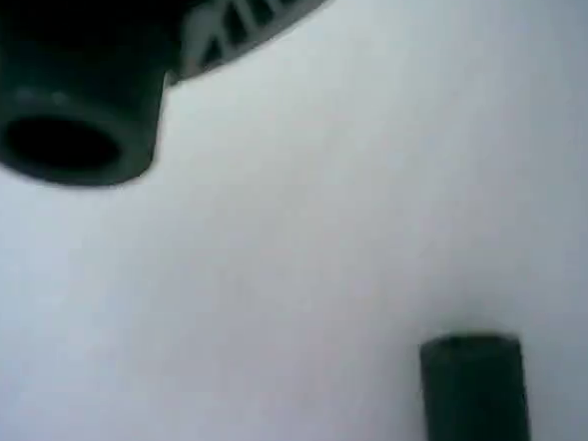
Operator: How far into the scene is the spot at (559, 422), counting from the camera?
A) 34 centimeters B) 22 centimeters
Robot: B)
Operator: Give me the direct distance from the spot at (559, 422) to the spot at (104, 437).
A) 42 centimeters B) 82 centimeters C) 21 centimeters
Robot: C)
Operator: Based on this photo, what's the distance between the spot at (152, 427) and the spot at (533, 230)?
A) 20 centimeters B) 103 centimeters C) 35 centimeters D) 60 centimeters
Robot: A)
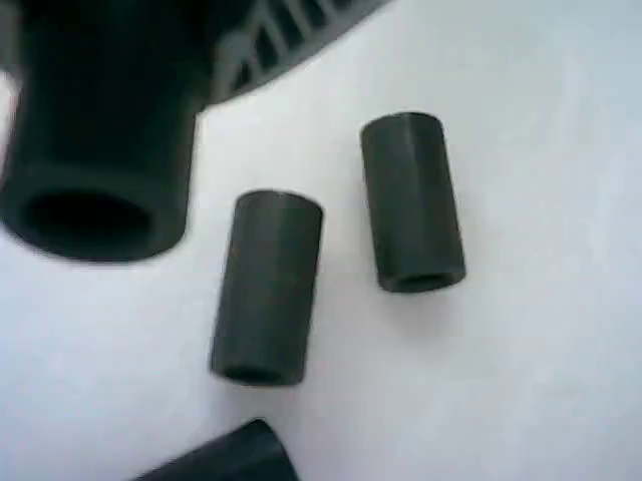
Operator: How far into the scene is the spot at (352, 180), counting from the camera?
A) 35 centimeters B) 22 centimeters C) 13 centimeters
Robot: B)
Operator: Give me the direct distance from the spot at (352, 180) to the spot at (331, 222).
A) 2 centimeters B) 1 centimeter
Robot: A)
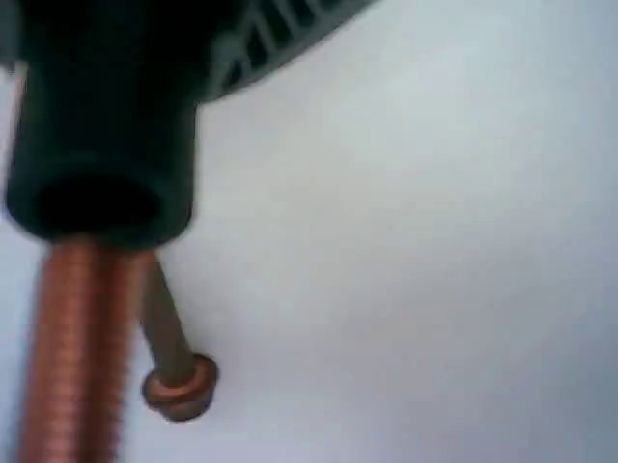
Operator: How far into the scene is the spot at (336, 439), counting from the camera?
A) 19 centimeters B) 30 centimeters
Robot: A)
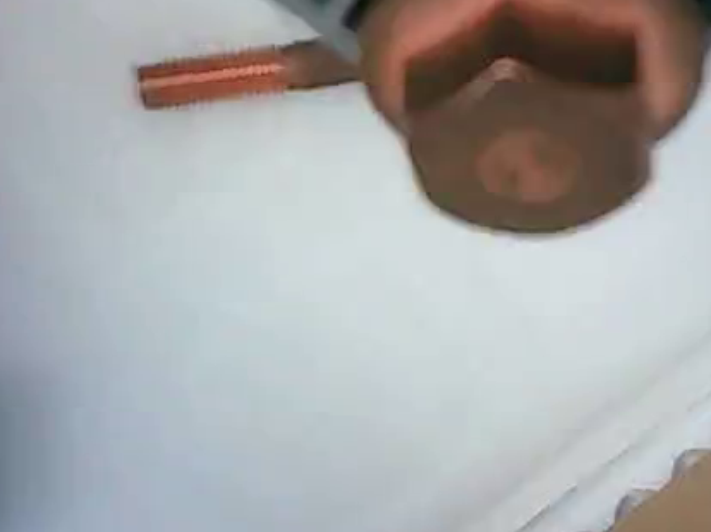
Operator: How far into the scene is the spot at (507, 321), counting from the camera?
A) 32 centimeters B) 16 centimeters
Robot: A)
